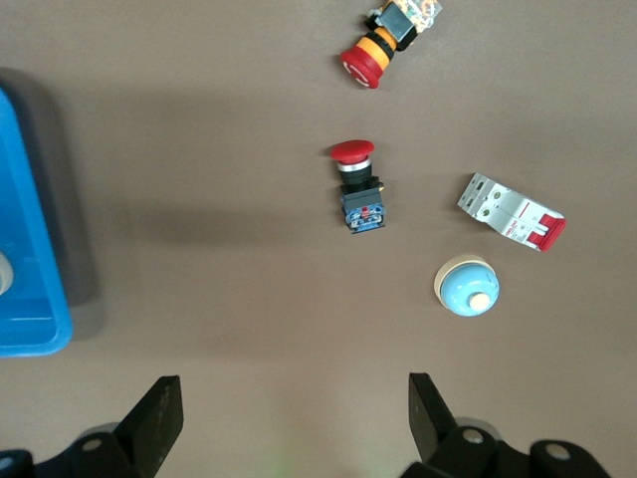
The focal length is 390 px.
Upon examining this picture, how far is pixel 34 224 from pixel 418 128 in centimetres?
34.2

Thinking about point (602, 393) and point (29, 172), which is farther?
point (602, 393)

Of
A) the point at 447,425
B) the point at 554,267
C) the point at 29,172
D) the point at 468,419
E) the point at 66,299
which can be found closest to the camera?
the point at 447,425

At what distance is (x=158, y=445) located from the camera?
12.7 cm

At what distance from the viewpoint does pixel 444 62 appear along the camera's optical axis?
1.074ft

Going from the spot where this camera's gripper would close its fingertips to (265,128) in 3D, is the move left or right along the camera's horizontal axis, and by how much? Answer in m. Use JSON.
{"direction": "left", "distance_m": 0.038}

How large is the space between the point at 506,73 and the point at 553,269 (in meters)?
0.222

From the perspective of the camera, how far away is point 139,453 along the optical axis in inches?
4.51

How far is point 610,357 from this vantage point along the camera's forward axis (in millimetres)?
485

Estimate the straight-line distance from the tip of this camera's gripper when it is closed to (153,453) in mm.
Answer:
60

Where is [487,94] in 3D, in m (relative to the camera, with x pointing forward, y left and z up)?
(0.341, -0.148, 0.131)

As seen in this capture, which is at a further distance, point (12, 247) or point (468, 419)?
point (468, 419)

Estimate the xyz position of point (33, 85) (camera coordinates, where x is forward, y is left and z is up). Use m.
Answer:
(0.305, 0.230, 0.125)

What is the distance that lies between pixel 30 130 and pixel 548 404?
66.0 cm

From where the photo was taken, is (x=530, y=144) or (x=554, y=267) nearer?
(x=530, y=144)

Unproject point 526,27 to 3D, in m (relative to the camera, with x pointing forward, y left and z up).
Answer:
(0.321, -0.173, 0.180)

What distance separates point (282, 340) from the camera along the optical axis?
429 mm

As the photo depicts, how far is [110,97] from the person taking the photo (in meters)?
0.314

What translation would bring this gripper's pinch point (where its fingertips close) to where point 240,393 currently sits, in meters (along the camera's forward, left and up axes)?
(0.292, 0.085, -0.122)

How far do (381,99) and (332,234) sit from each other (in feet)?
0.437

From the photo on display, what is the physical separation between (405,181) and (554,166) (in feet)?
0.490

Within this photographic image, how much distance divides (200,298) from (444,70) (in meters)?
0.317

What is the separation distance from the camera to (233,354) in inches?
16.96

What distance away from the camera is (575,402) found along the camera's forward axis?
20.23 inches

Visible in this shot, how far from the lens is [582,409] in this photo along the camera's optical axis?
52.1 cm

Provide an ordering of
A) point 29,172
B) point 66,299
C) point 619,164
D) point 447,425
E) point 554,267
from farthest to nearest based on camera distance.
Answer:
point 554,267 > point 619,164 > point 66,299 > point 29,172 > point 447,425

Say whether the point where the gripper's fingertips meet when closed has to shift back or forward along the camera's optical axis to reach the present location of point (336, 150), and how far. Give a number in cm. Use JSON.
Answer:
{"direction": "forward", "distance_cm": 17.2}
